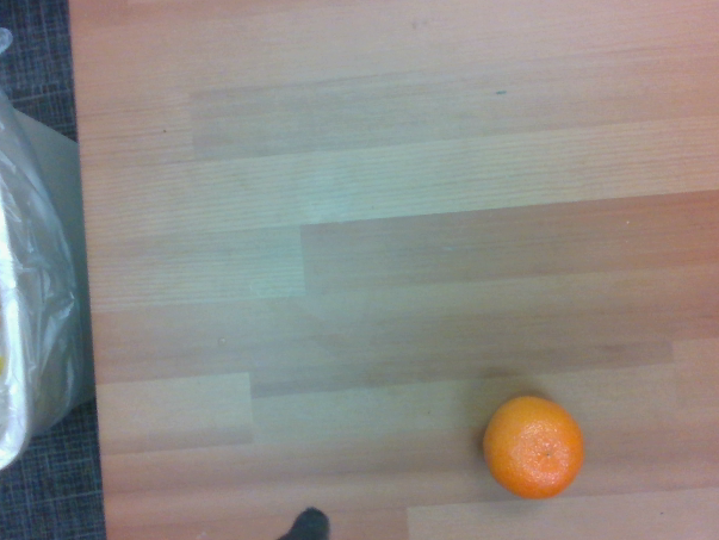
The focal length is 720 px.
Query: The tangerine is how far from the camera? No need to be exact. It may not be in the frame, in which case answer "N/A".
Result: around 34 cm
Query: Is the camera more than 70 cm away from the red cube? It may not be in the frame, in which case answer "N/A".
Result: N/A
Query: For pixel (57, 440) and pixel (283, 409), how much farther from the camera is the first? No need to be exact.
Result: around 67 cm
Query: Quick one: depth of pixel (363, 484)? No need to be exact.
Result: around 38 cm
